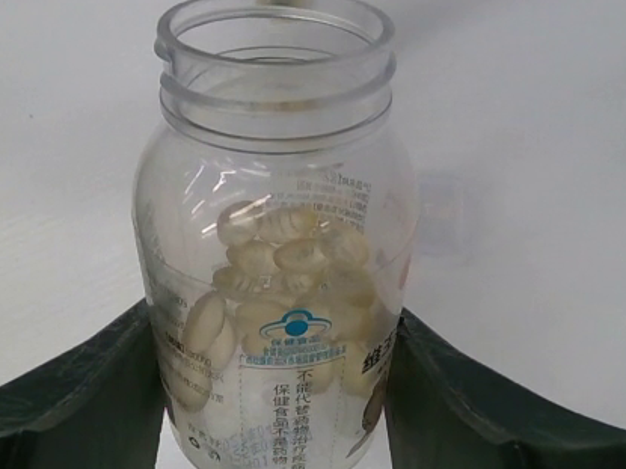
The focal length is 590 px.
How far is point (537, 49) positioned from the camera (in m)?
0.342

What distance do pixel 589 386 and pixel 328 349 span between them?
258 mm

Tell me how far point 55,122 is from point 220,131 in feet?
0.906

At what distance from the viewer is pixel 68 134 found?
1.109 feet

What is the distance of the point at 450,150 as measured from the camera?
33.2 cm

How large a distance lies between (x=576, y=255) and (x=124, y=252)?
9.70 inches

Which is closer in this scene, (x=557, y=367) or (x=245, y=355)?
(x=245, y=355)

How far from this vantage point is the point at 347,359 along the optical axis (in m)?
0.104

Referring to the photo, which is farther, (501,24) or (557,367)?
(501,24)

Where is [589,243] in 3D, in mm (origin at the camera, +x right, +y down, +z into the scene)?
(148, 5, 322)

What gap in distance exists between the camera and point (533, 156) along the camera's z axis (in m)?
0.331

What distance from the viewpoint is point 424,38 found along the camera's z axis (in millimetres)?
344

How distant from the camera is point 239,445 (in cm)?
11.1

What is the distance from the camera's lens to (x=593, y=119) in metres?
0.334

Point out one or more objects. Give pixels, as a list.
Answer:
- open clear vial [276, 260]

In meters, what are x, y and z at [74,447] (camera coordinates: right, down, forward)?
(-0.034, 0.030, 0.082)

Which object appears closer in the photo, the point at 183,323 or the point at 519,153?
the point at 183,323

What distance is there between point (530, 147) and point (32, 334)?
11.59 inches
